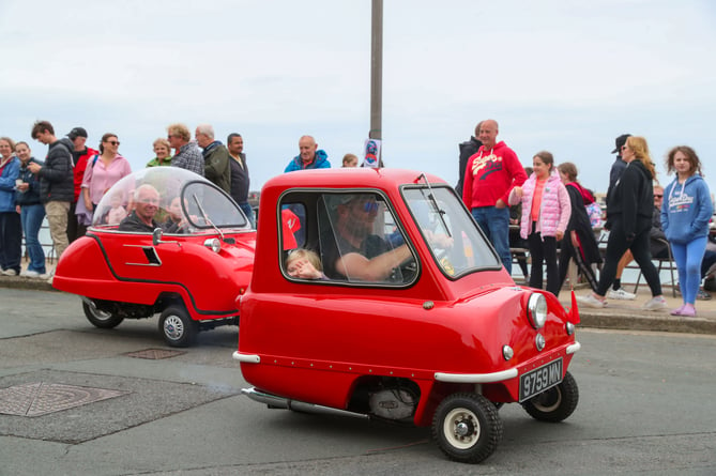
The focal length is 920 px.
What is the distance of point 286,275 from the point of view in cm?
584

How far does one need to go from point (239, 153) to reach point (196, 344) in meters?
4.97

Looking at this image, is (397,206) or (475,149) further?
(475,149)

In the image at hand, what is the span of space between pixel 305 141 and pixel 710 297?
6.19 m

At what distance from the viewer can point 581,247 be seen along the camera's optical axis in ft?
43.1

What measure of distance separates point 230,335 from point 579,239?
5693 mm

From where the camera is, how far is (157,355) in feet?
28.0

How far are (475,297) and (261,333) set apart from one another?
4.54 ft

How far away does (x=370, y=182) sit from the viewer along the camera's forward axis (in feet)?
18.6

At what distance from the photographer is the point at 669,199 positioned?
11008mm

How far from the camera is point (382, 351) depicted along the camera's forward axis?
5.38 metres

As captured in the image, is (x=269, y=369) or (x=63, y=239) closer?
(x=269, y=369)

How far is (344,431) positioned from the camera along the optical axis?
19.3ft

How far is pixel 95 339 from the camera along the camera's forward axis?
9.45 metres

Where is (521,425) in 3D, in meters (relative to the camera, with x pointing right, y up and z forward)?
(1.07, -1.23, 6.03)

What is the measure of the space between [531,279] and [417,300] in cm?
695

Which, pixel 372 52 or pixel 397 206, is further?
pixel 372 52

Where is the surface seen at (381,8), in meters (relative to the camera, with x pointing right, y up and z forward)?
(0.34, 3.28, 13.12)

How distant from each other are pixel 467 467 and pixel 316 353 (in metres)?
1.17

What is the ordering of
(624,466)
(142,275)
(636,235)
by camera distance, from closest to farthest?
(624,466), (142,275), (636,235)

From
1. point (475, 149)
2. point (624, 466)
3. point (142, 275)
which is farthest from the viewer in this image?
point (475, 149)

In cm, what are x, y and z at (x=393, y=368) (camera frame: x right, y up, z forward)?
(20, -76, 534)

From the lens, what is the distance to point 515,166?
11523 mm
